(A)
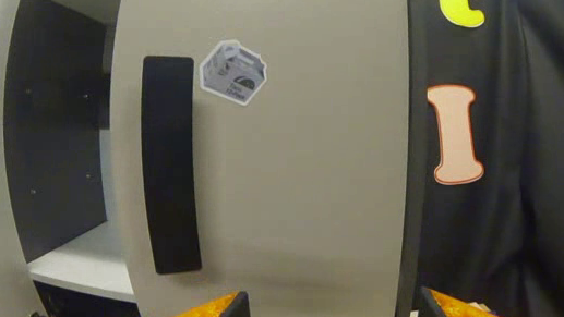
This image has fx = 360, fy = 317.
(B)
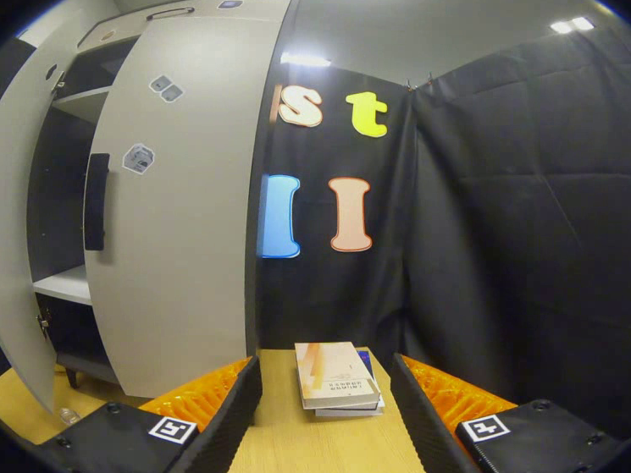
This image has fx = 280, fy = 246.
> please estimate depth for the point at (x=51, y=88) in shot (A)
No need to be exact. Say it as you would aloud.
five hundred eleven millimetres
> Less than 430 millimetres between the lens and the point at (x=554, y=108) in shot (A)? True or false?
false
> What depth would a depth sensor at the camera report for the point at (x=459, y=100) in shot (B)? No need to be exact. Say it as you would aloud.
eight hundred seven millimetres
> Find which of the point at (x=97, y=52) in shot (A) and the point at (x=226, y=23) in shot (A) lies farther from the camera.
the point at (x=97, y=52) in shot (A)
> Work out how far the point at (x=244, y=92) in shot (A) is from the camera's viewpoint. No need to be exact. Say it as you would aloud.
two hundred sixty millimetres
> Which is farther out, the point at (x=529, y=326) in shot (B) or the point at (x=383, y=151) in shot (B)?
the point at (x=383, y=151) in shot (B)
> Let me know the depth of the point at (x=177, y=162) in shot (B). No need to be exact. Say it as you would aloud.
three hundred thirteen millimetres
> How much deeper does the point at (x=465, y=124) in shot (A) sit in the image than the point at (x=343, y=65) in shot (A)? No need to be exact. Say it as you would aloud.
six hundred nineteen millimetres
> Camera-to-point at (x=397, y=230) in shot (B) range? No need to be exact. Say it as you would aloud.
one thousand seventy-eight millimetres
